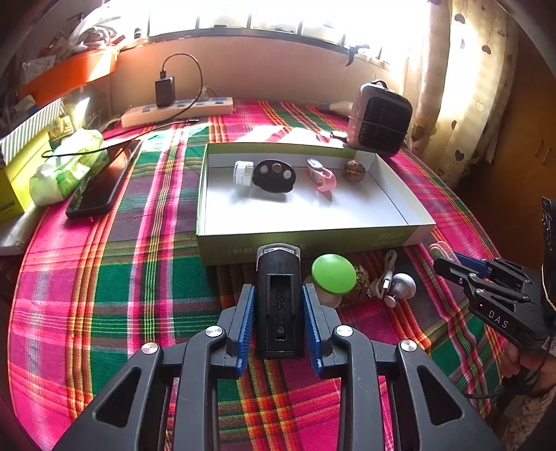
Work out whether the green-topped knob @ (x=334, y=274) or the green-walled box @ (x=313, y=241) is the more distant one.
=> the green-walled box
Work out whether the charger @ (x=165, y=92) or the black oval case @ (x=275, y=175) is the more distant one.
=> the charger
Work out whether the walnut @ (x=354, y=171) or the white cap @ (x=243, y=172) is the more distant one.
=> the walnut
